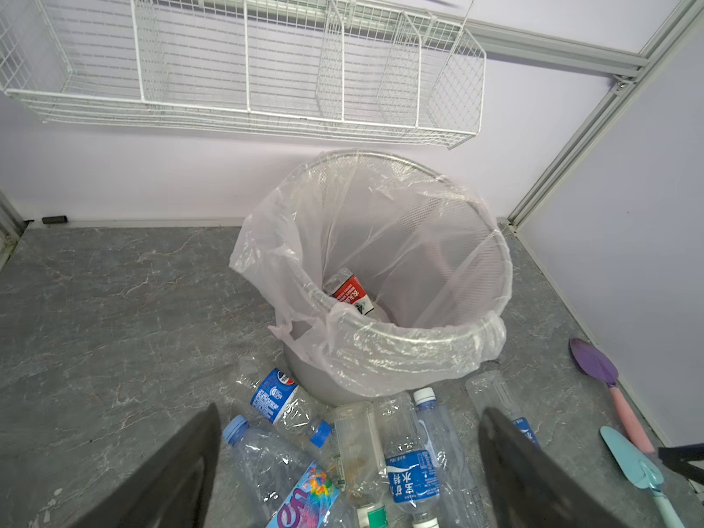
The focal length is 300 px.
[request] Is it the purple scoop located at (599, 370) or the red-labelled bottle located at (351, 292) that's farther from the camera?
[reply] purple scoop
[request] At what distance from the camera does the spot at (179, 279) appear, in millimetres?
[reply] 534
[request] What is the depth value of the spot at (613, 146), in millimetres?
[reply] 681
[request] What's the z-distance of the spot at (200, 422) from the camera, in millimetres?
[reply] 84
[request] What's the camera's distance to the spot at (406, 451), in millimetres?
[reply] 403
